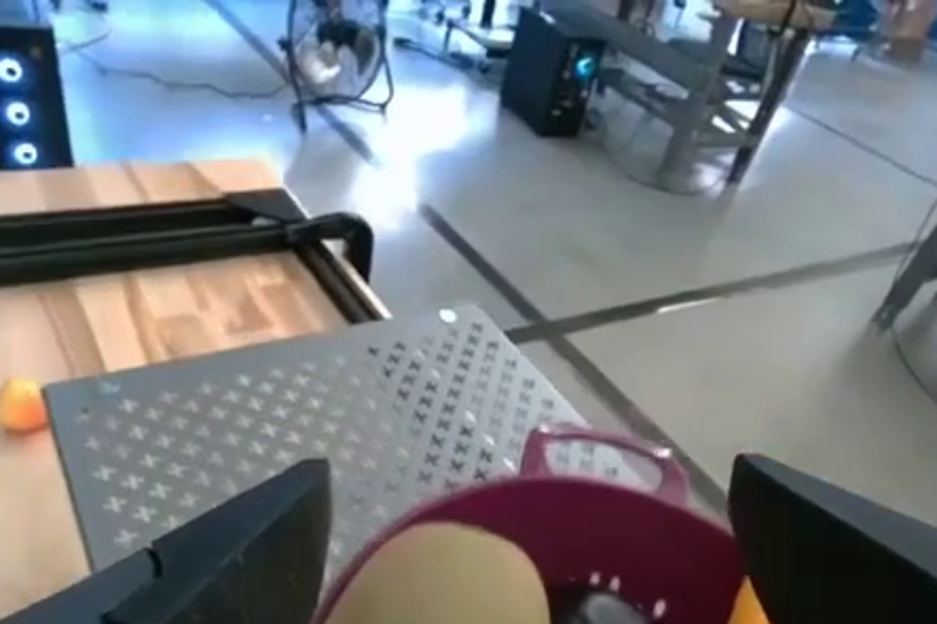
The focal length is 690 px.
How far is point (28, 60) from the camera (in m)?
1.849
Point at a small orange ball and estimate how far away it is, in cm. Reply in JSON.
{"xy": [17, 402], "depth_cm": 41.1}
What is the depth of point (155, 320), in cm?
52.6
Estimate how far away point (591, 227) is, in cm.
274.2
